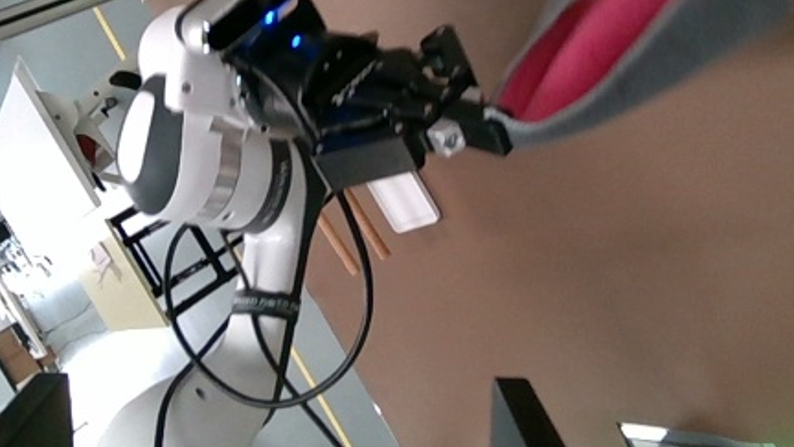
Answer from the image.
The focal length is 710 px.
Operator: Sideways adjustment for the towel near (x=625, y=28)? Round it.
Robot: 0.22 meters to the right.
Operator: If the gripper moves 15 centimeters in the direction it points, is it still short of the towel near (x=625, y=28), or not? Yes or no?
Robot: Yes.
